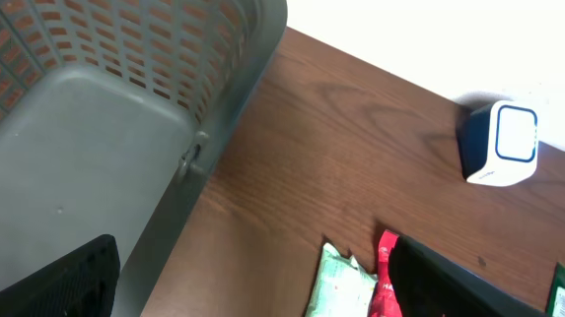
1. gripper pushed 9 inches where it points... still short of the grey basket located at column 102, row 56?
Yep
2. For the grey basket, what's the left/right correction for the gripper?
Left: 7.9 inches
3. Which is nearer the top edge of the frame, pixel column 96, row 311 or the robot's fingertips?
The robot's fingertips
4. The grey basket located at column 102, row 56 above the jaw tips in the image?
Yep
